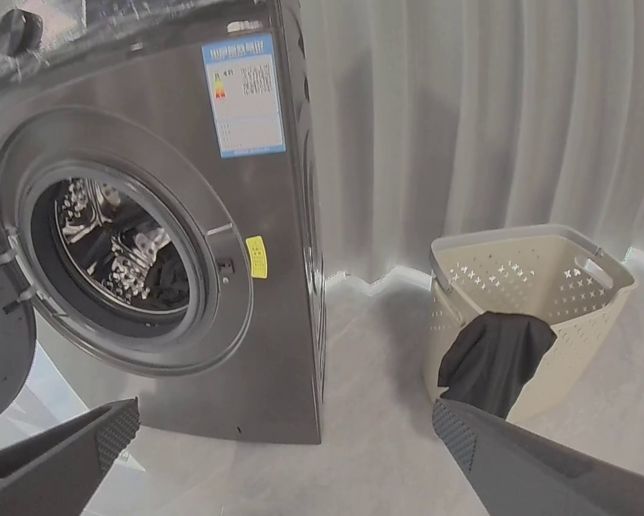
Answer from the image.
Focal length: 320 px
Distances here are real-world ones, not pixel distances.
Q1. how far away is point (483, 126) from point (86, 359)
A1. 44.5 inches

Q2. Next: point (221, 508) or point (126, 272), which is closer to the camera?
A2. point (221, 508)

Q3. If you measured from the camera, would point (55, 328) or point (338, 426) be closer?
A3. point (55, 328)

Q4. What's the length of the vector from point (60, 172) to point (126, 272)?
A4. 17.2 inches

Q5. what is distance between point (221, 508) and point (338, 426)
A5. 11.8 inches

